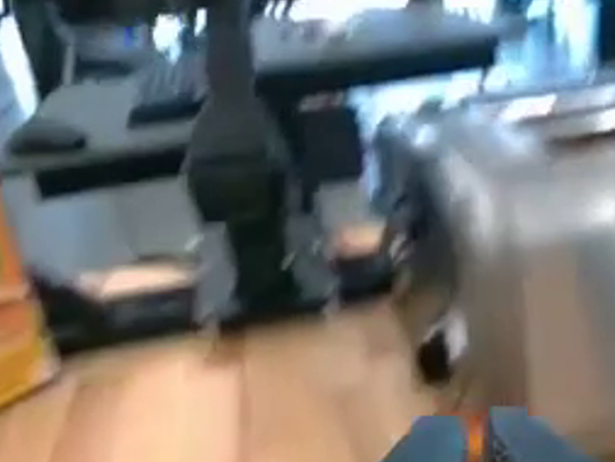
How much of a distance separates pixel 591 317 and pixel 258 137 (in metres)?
0.34

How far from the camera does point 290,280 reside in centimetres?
70.4

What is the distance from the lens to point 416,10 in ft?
4.54

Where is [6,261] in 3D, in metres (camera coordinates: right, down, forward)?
(-0.224, 0.024, 0.624)

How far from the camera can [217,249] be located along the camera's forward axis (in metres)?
0.79

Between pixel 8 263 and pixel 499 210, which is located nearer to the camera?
pixel 499 210

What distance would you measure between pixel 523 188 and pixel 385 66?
0.76 metres

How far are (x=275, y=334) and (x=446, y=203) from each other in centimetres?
27.7

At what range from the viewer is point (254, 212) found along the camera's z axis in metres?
0.68

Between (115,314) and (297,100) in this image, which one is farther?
(297,100)

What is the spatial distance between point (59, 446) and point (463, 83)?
803 millimetres

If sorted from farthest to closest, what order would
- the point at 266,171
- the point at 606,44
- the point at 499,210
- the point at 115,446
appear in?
the point at 606,44, the point at 266,171, the point at 115,446, the point at 499,210

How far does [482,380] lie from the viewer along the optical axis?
0.43 metres

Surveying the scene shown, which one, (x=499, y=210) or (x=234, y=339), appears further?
(x=234, y=339)

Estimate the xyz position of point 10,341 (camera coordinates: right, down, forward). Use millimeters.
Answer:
(-225, 86, 633)

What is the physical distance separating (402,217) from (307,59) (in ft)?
2.13

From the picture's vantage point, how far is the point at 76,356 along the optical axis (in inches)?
27.55

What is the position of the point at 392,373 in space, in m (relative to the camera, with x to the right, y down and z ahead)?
(0.065, 0.109, 0.594)

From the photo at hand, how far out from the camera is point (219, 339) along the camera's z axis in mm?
692

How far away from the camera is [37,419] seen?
613 millimetres

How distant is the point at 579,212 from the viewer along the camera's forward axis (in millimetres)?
405

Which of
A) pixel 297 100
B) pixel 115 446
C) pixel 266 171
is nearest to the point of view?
pixel 115 446

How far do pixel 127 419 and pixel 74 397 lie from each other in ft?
0.22
